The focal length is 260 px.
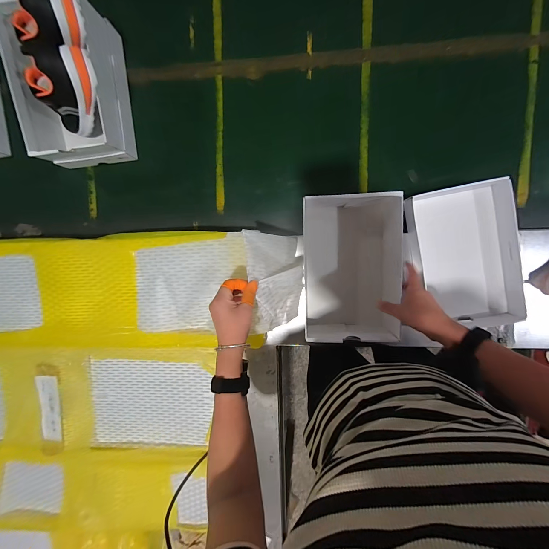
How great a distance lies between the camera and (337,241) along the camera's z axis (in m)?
0.608

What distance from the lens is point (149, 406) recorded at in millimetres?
675

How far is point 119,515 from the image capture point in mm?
739

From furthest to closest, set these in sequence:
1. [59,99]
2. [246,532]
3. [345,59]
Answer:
[345,59]
[59,99]
[246,532]

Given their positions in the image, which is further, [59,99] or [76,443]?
[76,443]

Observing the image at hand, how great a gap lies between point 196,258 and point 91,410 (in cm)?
52.4

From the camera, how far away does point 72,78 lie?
50.2 cm

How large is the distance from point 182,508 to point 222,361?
22.72 inches

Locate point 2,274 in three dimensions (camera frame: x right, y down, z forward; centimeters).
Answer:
(-70.5, -0.1, 66.9)

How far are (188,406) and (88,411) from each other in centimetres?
28.1

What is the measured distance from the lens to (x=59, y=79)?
1.632 ft

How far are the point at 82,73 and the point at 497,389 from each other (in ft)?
2.880

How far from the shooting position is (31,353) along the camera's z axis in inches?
26.57

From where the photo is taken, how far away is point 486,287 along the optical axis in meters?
0.586

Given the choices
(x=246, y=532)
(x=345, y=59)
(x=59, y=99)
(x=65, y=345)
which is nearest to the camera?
(x=246, y=532)

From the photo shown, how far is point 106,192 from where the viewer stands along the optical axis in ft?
2.205

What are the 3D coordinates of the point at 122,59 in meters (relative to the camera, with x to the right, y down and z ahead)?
(-0.375, -0.530, 0.634)

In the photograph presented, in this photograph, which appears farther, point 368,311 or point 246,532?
point 368,311

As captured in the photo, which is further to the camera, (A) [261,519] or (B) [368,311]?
(B) [368,311]

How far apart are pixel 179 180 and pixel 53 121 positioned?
317 millimetres

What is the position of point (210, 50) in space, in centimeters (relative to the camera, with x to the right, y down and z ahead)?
(-15.7, -54.8, 63.0)

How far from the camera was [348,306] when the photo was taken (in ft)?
2.027

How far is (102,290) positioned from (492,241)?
0.920 m
